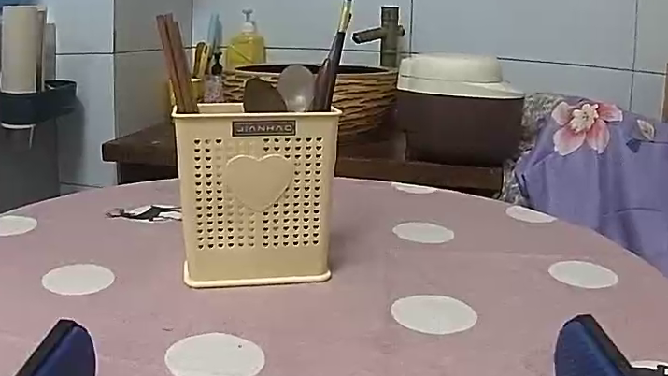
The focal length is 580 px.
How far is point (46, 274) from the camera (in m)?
0.50
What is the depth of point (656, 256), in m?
0.84
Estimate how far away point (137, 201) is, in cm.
74.6
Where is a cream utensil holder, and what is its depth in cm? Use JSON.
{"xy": [258, 195], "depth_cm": 49.0}
